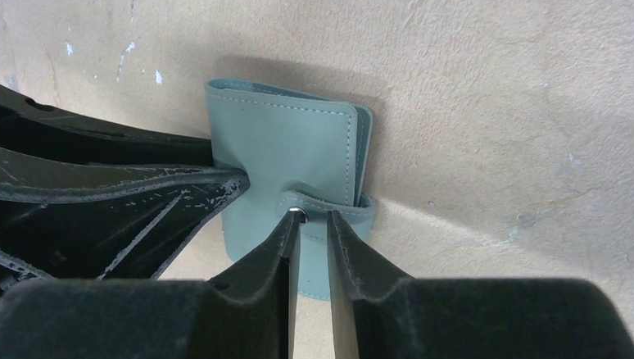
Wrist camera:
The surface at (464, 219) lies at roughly 149 millimeters from the camera.
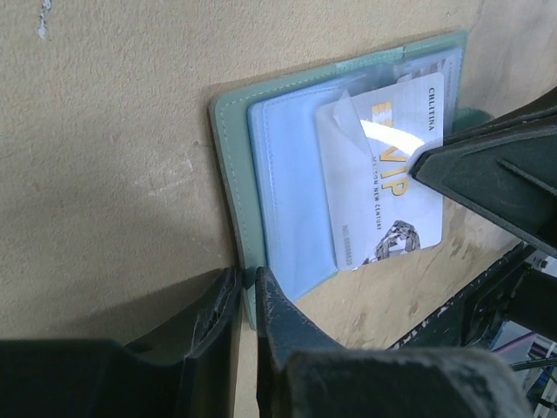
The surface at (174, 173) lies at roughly 121 millimeters from the camera.
